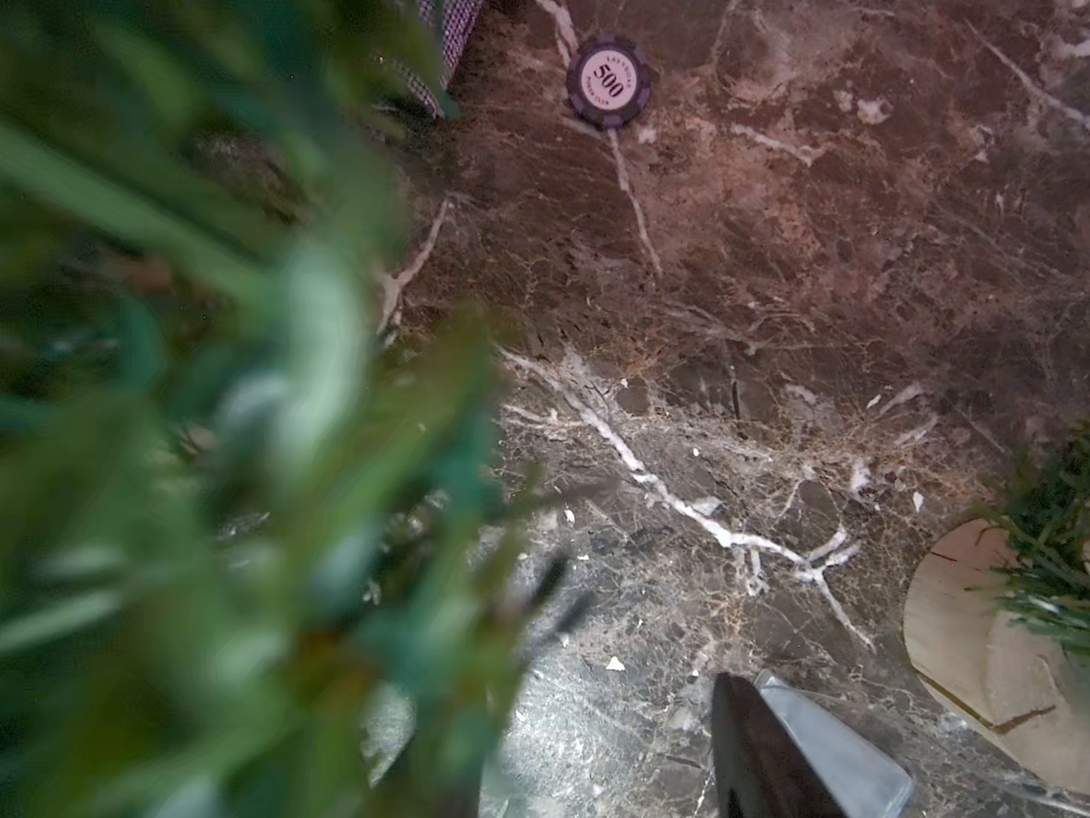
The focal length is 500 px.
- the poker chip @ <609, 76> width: 41 millimetres
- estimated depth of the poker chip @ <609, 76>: 239 millimetres
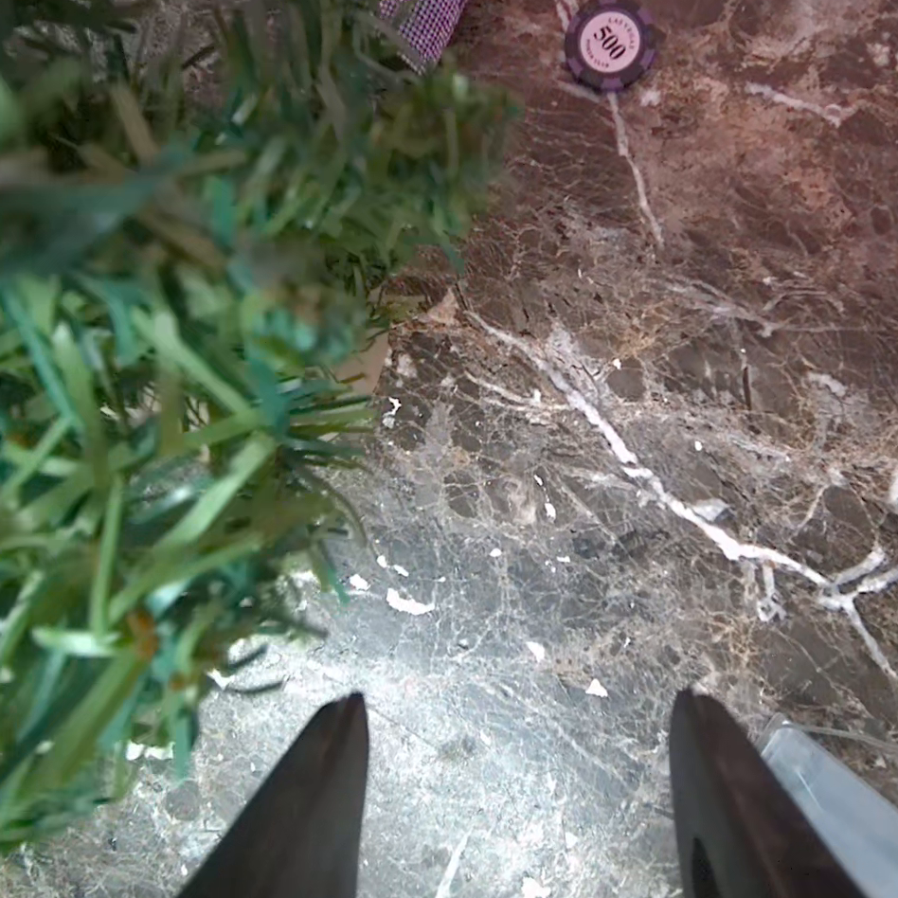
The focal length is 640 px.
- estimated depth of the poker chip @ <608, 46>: 283 millimetres
